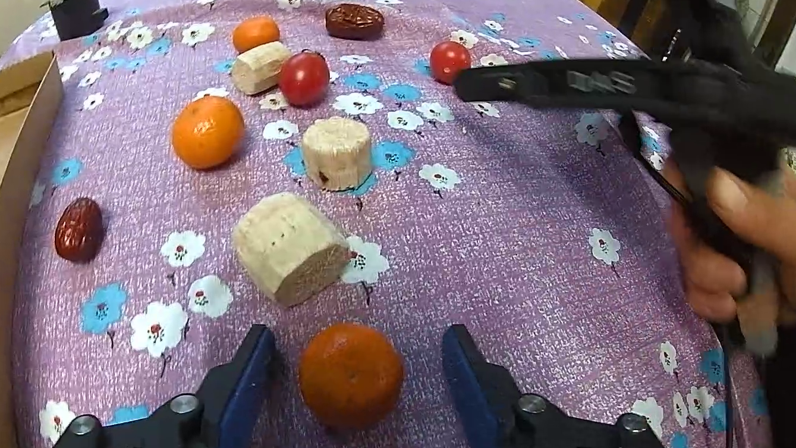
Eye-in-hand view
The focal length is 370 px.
Depth check: which is nearer the camera, the wrinkled red date at pixel [79, 232] or the orange at pixel [351, 369]?
orange
Tell me how wide the orange at pixel [351, 369] is. I need it in cm. No need to be exact. Leave out the unit.
3
